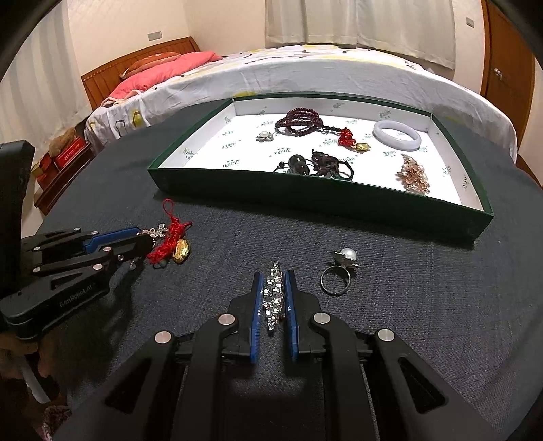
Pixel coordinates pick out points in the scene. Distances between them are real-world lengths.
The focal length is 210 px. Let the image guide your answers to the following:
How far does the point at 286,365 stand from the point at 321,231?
0.095 metres

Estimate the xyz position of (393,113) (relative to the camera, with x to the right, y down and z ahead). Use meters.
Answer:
(0.175, -0.168, 0.234)

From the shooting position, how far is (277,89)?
46.5 cm

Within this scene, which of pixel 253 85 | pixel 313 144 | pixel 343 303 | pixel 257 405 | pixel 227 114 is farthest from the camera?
pixel 253 85

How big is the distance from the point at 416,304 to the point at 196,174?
0.640ft

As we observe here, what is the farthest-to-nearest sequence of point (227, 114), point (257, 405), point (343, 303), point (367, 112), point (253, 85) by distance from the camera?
point (253, 85)
point (227, 114)
point (367, 112)
point (343, 303)
point (257, 405)

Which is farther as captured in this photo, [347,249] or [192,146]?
[192,146]

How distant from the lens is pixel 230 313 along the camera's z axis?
0.278 feet

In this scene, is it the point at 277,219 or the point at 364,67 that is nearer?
the point at 277,219

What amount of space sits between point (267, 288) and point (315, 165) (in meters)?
0.126

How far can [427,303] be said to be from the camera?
10.2cm

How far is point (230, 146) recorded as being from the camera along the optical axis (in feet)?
0.822

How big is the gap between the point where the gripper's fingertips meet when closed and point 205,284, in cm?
4.9

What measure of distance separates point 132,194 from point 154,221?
0.087 metres

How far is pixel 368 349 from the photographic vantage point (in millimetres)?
62

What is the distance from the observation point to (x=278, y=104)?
290 millimetres

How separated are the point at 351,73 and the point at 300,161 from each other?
402 mm

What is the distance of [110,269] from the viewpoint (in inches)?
3.95

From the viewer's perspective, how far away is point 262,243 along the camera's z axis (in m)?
0.152

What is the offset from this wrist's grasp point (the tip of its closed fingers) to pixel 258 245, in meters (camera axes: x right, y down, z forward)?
(-0.012, -0.024, 0.022)

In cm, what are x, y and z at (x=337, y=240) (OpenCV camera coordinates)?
(4.5, 0.9, 14.4)

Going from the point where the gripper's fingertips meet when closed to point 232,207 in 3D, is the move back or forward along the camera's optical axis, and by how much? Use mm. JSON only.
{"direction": "forward", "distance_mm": 50}

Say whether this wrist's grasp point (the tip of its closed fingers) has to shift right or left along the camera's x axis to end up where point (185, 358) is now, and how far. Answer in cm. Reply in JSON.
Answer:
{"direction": "left", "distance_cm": 3.3}

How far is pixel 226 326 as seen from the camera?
0.072m

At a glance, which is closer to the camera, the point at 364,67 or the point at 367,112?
the point at 367,112

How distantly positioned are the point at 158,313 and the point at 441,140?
35.4 cm

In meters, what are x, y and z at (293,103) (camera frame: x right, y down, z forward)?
(0.030, -0.192, 0.280)
